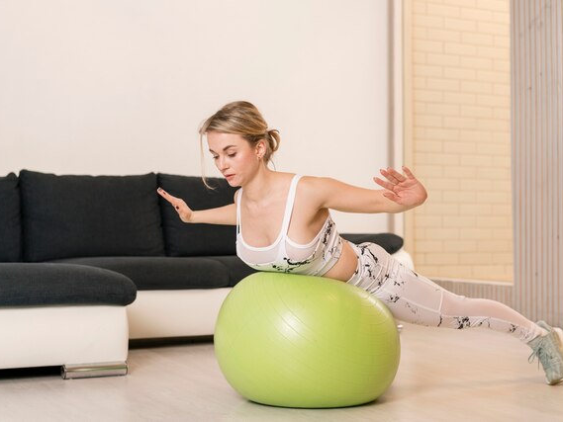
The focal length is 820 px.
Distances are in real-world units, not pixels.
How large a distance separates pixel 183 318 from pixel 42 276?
113 cm

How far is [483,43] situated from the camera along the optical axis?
6.33 metres

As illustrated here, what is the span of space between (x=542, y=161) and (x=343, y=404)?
2.99 meters

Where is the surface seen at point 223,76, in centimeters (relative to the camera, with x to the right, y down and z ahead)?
(-42, -97, 596)

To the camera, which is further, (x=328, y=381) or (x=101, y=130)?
(x=101, y=130)

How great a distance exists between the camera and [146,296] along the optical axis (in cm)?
425

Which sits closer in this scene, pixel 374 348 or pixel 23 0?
pixel 374 348

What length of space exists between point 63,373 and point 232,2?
11.4ft

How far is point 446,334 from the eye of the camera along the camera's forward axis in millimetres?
4955

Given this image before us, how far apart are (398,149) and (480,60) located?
3.07 feet

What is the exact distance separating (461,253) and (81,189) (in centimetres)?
307

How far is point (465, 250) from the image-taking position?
645cm

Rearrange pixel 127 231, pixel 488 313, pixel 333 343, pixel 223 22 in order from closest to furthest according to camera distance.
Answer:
pixel 333 343, pixel 488 313, pixel 127 231, pixel 223 22

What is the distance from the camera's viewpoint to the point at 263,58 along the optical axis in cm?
616

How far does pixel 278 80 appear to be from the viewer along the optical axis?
244 inches

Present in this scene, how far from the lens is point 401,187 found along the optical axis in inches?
107

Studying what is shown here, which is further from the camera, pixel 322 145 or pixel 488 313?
pixel 322 145

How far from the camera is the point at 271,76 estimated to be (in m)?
6.18

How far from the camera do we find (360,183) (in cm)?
657

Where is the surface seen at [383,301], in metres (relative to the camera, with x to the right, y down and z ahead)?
(0.38, 0.34, 3.03)

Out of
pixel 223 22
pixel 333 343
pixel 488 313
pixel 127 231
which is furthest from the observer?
pixel 223 22

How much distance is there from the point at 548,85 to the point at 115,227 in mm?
2836

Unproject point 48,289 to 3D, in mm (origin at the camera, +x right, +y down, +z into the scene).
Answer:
(-949, 319, 3363)
